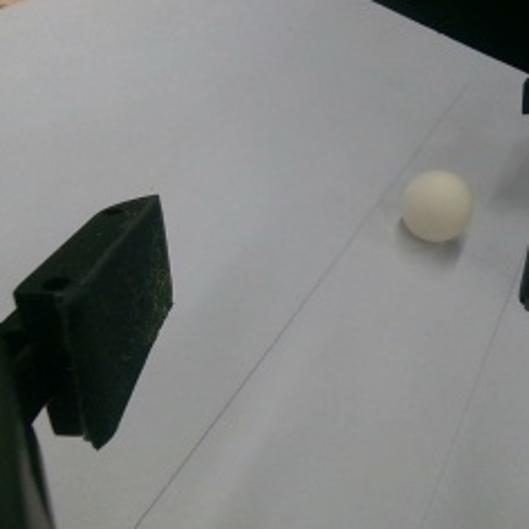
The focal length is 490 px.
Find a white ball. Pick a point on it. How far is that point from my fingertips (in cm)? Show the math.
Where the fingertips would meet: pixel (336, 247), depth: about 10.8 cm
White ball: pixel (435, 198), depth: about 26.0 cm
Ahead = object depth - fingertip depth = 26.0 - 10.8 = 15.2 cm
Right of the fingertips: about 6.0 cm
Down from the fingertips: about -3.3 cm
Distance = sqrt(ahead^2 + right^2 + down^2) = sqrt(15.2^2 + 6.0^2 + (-3.3)^2) = 16.7 cm
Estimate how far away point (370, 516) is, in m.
0.189
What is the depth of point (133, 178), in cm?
27.1
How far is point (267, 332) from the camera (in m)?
0.229
